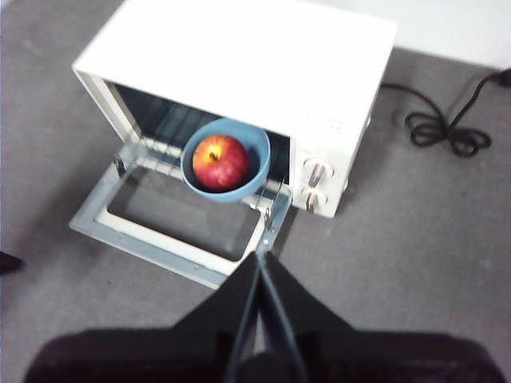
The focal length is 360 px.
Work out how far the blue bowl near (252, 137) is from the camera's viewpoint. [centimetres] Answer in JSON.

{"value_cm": 48.7}

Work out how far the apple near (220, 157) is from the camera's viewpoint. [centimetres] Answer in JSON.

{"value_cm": 45.4}

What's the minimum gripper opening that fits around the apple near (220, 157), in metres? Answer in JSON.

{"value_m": 0.071}

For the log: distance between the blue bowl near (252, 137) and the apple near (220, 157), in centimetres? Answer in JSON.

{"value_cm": 6.0}

